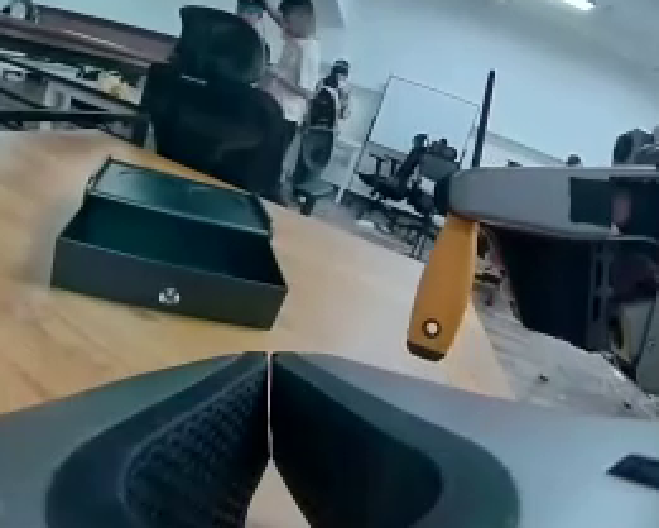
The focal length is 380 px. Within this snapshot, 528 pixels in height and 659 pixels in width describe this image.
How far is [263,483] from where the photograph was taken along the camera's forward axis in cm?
25.8

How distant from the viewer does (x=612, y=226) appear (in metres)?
0.16

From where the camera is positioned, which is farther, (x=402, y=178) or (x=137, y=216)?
(x=402, y=178)

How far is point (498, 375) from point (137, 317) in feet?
1.53

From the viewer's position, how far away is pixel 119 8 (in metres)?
3.78

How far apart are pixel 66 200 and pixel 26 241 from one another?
149 millimetres

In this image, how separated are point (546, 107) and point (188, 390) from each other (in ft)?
17.26

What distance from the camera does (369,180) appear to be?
417.1 centimetres

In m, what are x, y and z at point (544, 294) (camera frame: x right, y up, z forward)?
(0.119, -0.020, 0.210)

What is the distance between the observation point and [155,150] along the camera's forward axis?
1.09 m

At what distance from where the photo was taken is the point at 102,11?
12.377ft

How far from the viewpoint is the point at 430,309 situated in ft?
0.61

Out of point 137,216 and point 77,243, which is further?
point 137,216

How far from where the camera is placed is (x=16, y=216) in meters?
0.38

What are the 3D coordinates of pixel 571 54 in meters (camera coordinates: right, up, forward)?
(3.096, 2.360, 3.951)

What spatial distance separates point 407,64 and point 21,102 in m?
4.10

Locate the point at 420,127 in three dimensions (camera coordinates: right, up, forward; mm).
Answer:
(1112, 1563, 4318)

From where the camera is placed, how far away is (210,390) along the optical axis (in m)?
0.09

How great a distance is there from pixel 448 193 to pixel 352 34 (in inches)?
188.51

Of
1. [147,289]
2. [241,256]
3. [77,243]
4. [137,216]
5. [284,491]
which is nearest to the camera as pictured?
[284,491]

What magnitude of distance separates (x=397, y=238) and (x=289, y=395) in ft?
13.59

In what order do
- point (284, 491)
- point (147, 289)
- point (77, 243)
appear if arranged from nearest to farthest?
point (284, 491)
point (77, 243)
point (147, 289)

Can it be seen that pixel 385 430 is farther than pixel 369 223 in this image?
No
